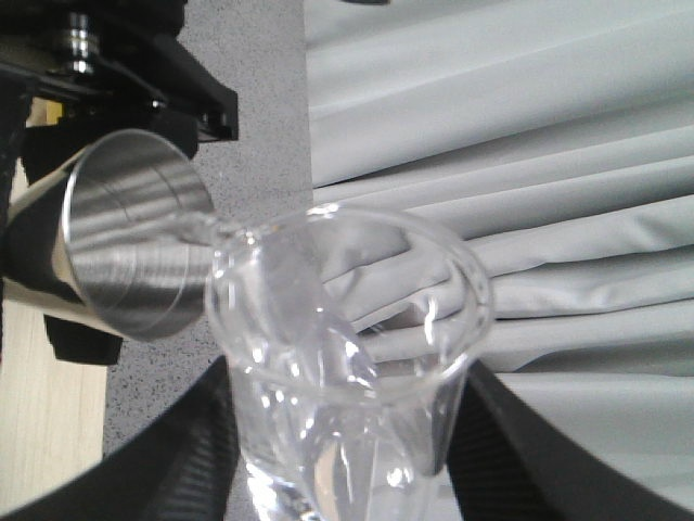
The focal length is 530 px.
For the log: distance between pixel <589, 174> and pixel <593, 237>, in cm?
6.6

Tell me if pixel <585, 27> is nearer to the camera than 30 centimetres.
no

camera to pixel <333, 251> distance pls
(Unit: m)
0.134

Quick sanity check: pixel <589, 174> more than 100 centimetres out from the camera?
no

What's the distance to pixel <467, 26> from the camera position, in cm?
65.3

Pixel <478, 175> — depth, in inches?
22.4

